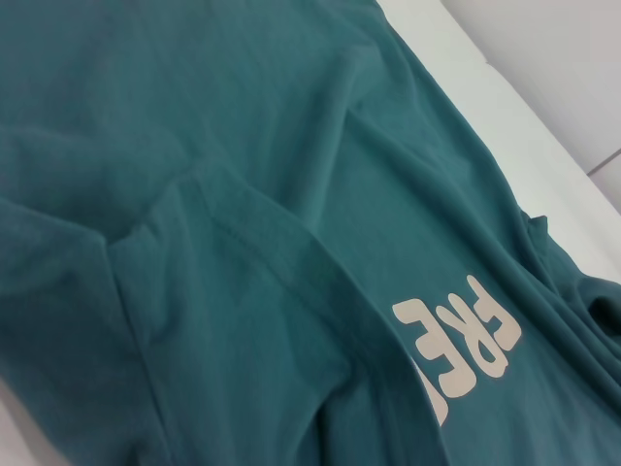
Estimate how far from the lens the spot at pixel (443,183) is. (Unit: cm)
39.4 cm.
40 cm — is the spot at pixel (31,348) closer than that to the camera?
yes
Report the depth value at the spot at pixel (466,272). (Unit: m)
Roughly 0.376 m from the viewpoint.
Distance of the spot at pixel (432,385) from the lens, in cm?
Approximately 28.1 cm.
